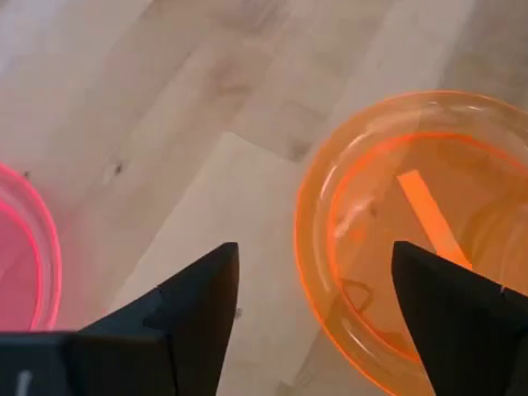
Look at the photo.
- Distance, please: fingertips to the orange plate @ [446, 174]. [inches]
- 4.4in.
